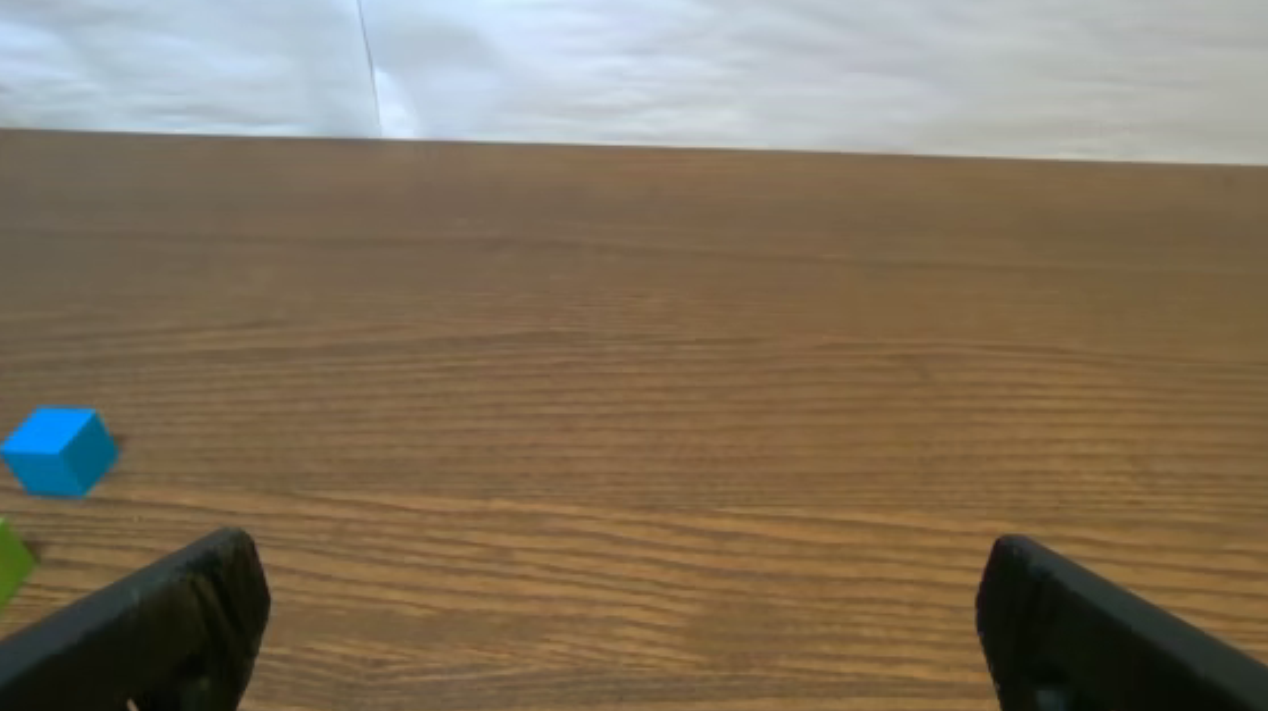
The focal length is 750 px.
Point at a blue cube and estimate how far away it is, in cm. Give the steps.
Pixel: (60, 450)
Edges: (24, 487), (96, 415)
Span in pixels = √((96 - 24)² + (487 - 415)²) = 102 px
Real span ≈ 4.0 cm
Depth = focal length × real span / span in pixels = 750 × 4.0 / 102 = 29.4 cm
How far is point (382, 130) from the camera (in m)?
0.623
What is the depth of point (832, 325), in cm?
41.8
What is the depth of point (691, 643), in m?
0.265
